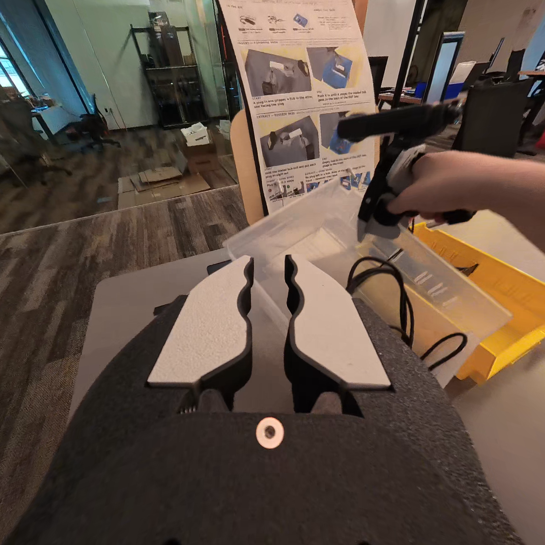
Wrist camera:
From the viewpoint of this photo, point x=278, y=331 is 46 cm away.
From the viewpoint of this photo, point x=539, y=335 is 38 cm away.
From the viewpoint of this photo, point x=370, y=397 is 6 cm away.
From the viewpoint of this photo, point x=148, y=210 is 247 cm away.
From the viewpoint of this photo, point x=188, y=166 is 317 cm away.
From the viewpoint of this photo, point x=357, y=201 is 35 cm away.
